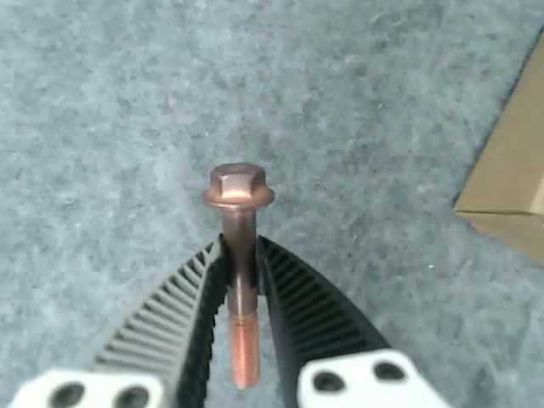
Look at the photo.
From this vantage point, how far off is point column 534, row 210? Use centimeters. 11.8 centimeters
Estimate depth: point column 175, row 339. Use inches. 3.3 inches
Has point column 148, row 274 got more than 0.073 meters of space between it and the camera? Yes
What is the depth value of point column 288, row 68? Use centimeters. 15.6 centimeters
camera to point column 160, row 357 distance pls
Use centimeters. 7.8 centimeters
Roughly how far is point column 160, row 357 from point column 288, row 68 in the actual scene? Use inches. 4.7 inches
